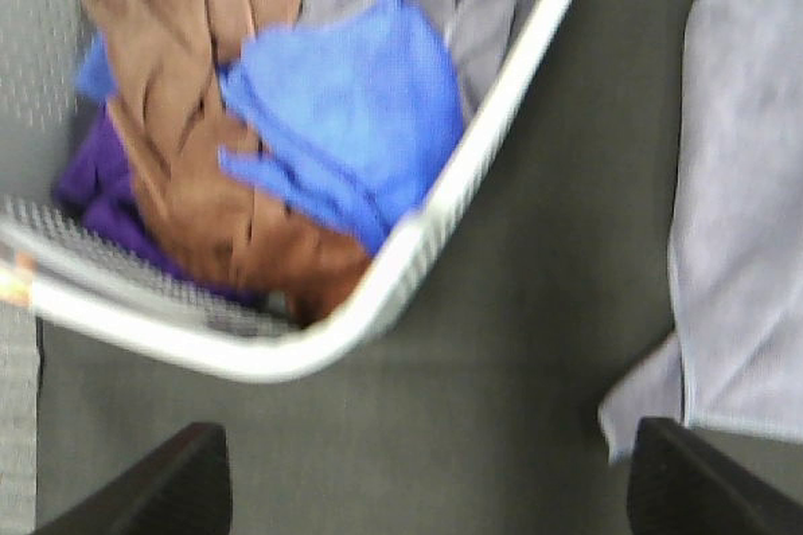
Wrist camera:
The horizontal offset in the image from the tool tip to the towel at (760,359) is 8.2 inches right.
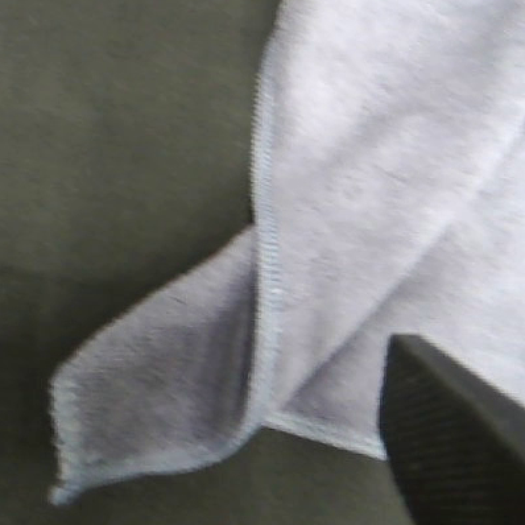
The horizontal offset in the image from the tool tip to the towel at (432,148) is 3.1 inches right.
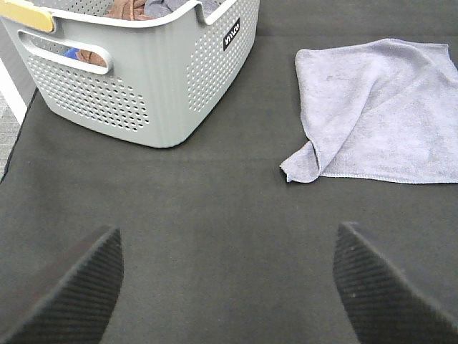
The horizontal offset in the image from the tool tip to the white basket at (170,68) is 2.3 inches left.
